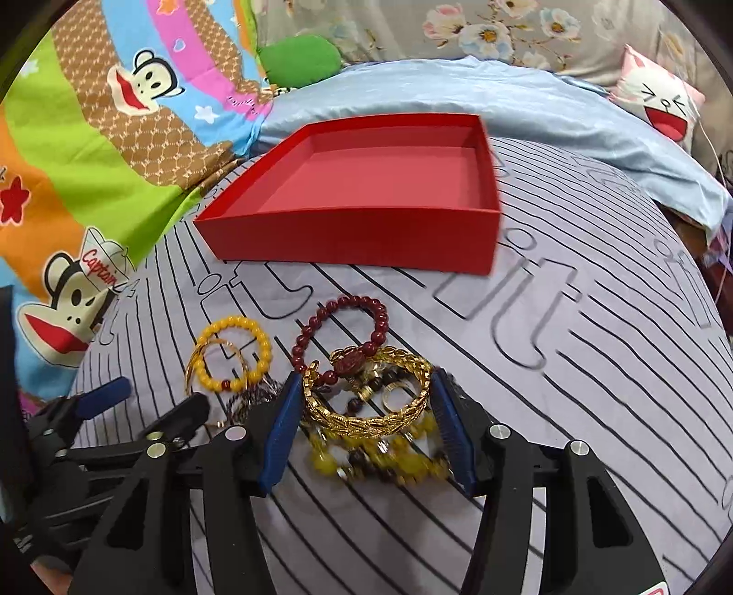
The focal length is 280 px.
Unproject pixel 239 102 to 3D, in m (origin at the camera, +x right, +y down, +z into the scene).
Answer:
(-0.322, -0.516, 0.518)

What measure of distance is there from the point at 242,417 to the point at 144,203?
405mm

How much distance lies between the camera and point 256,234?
0.20 meters

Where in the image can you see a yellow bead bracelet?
(234, 357)

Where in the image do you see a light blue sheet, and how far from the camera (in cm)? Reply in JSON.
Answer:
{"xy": [504, 105], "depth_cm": 35.8}

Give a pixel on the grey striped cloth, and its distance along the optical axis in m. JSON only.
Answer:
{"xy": [573, 366], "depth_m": 0.128}

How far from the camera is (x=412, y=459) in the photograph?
11.1cm

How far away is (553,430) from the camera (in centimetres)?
11.2

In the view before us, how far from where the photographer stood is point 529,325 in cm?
15.1

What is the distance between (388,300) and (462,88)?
584mm

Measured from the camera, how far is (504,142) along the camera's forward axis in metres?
0.31

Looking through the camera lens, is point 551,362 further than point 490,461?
Yes

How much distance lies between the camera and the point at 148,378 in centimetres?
17.6

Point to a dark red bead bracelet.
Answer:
(341,321)

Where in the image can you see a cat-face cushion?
(660, 105)

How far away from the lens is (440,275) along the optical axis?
0.603ft

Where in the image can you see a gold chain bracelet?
(367, 417)

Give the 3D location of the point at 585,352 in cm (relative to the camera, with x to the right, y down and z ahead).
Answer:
(12.9, 2.6, 13.1)

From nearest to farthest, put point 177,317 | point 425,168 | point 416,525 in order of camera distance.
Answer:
point 416,525
point 177,317
point 425,168

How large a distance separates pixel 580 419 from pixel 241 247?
267 mm

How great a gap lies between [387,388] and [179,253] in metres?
0.28

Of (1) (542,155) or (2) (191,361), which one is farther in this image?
(1) (542,155)

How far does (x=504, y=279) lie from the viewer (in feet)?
0.57
